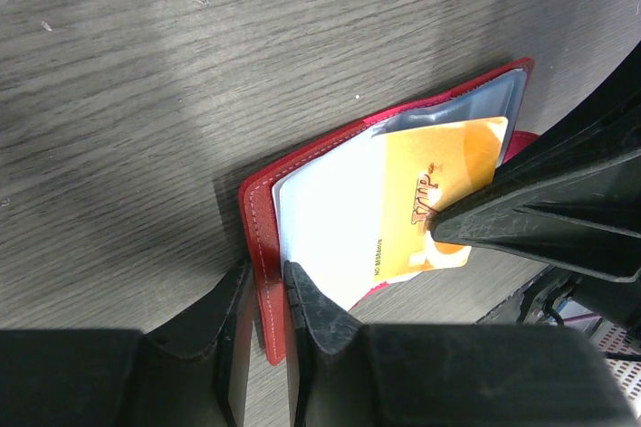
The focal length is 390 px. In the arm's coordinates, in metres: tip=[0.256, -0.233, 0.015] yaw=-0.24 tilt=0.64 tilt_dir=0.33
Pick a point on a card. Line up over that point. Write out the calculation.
Card: pixel (432, 185)
Spot straight below the gripper: (264, 266)
Gap right in the picture ≈ 0.079 m
Gap up in the picture ≈ 0.018 m
Picture right, in the arm's axes = (cos(yaw), sin(yaw)) = (cos(-0.24), sin(-0.24)) = (0.971, -0.238)
Picture up, in the arm's axes = (-sin(yaw), cos(yaw)) = (0.238, 0.971)
Move = gap right · picture right + gap up · picture up = 0.079 · (0.971, -0.238) + 0.018 · (0.238, 0.971) = (0.081, -0.001) m
Goal = tip + move = (0.256, -0.233) + (0.081, -0.001) = (0.337, -0.234) m
Length of the move = √(0.081² + (-0.001)²) = 0.081 m
Lined up before the move (within 0.02 m)? 0.081 ≥ 0.02, so no
